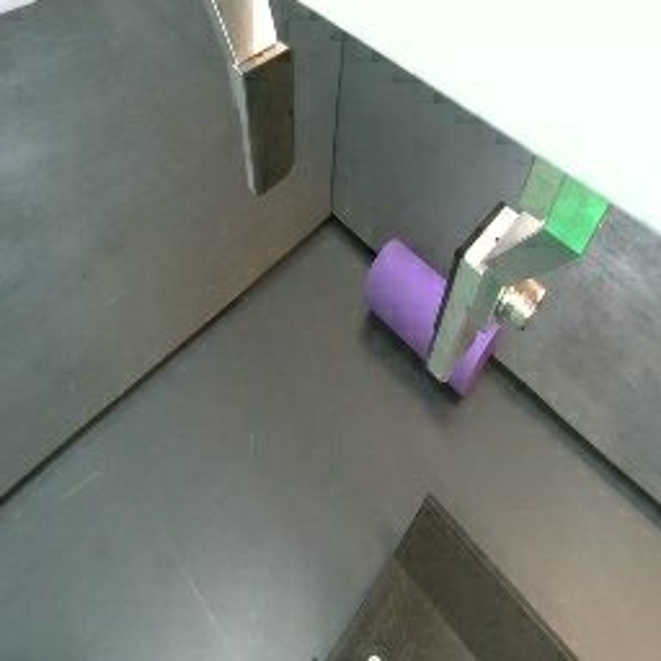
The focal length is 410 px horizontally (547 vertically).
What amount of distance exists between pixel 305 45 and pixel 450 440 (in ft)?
0.98

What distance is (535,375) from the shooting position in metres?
0.31

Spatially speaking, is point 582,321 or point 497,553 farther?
point 582,321

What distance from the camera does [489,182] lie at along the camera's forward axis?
333mm

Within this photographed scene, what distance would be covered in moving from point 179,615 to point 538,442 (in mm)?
268

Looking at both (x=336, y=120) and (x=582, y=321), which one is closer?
(x=582, y=321)

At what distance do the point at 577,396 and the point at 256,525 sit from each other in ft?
0.80

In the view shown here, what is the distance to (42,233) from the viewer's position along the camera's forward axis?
11.11 inches

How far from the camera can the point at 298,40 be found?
37.9cm

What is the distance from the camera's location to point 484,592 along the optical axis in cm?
23.1

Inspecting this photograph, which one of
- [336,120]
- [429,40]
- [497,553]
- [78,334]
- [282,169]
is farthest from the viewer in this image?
[336,120]

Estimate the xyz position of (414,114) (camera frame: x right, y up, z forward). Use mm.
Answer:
(84, 149, 367)

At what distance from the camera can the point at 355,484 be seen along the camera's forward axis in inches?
11.41

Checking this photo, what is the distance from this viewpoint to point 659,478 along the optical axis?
0.28 meters

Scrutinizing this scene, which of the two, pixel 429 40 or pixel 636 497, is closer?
pixel 429 40

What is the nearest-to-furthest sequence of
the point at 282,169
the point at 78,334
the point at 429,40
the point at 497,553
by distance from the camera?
the point at 429,40 < the point at 282,169 < the point at 497,553 < the point at 78,334

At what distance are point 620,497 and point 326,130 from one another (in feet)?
1.11

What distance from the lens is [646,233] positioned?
0.922 ft

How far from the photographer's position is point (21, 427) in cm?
28.1

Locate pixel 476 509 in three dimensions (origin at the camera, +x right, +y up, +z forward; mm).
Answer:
(108, -93, 282)

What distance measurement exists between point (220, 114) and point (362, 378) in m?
0.21

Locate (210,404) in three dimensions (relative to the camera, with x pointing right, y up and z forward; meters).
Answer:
(-0.089, -0.042, 0.319)

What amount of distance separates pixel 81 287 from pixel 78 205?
4.5 cm
